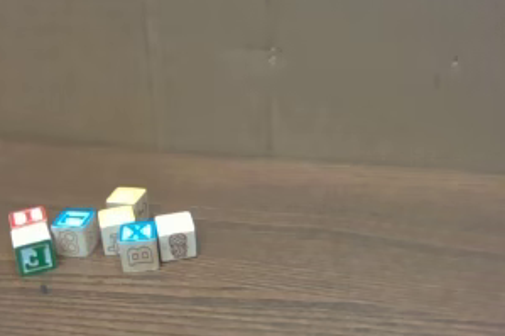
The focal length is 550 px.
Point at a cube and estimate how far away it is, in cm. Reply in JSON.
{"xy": [137, 243], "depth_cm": 44.0}
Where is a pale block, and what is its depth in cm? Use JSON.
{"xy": [127, 195], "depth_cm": 51.3}
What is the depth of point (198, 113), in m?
0.659
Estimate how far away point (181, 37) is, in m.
0.626
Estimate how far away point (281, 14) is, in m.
0.581
